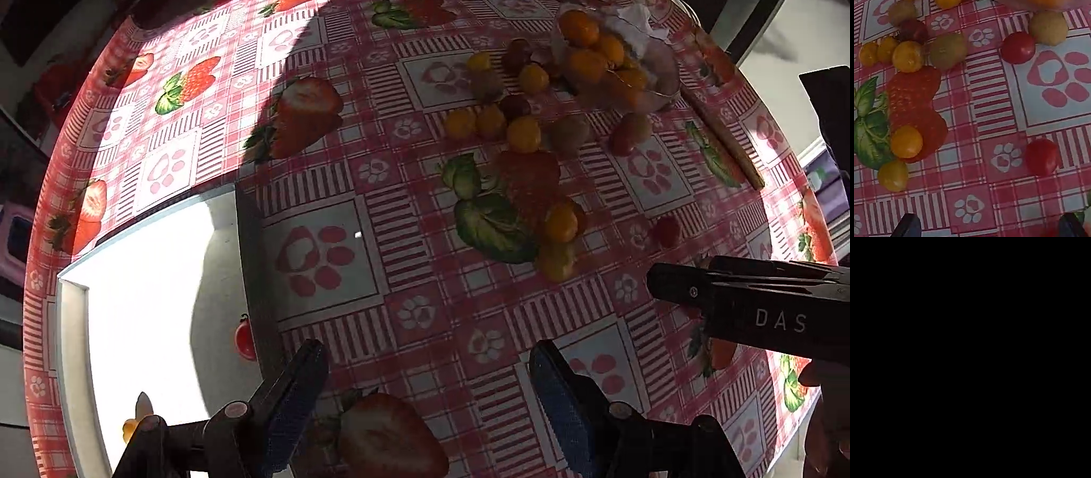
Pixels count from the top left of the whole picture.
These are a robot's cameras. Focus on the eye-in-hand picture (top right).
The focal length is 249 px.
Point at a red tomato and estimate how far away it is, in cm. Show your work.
Position in the image: (1041, 157)
Endpoints: (1038, 139), (1045, 176)
Span in the image = sqrt((1045 - 1038)^2 + (176 - 139)^2) = 38 px
Real span: about 2.2 cm
Distance = focal length * real span / span in the image = 249 * 2.2 / 38 = 14.4 cm
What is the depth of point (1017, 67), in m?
0.165
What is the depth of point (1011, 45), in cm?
15.0
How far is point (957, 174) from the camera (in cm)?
16.0
